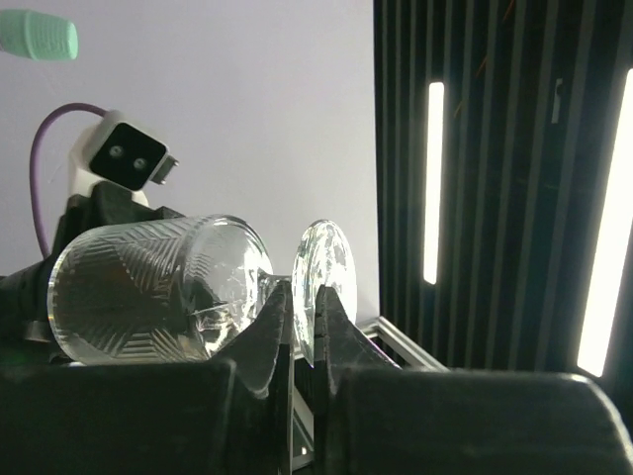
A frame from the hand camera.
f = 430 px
(1) Find out if the spot at x=407, y=275 is farther than 200 cm from the camera
Yes or no?
Solution: Yes.
(2) Say the depth of the spot at x=174, y=54. Use a full sentence.
Solution: The range from the camera to the spot at x=174, y=54 is 71.5 cm.
(3) How far is the spot at x=599, y=290 located from the spot at x=331, y=125? Use a full sentence.
Solution: Measured point to point, the spot at x=599, y=290 and the spot at x=331, y=125 are 138.2 cm apart.
(4) Please report the distance between the lens and the spot at x=1, y=208. Use a full sentence.
Solution: Measured from the camera, the spot at x=1, y=208 is 66.4 cm away.
